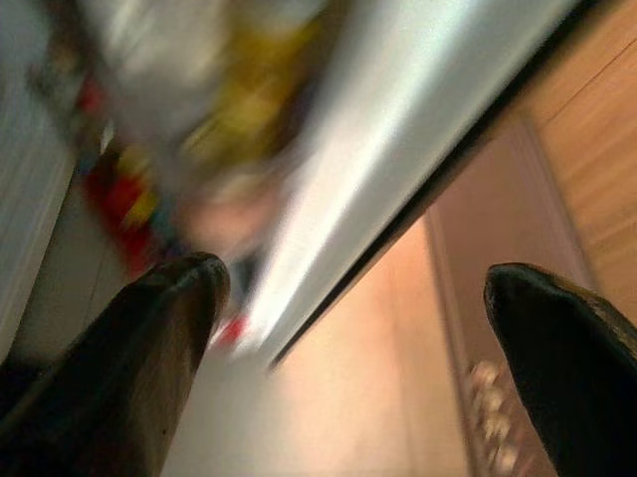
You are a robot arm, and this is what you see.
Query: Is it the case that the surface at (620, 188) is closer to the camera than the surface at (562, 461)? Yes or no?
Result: No
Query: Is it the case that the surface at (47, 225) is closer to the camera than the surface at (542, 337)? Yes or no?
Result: No
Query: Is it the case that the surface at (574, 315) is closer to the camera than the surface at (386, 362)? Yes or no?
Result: Yes
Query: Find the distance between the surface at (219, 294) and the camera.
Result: 10.2cm from the camera.
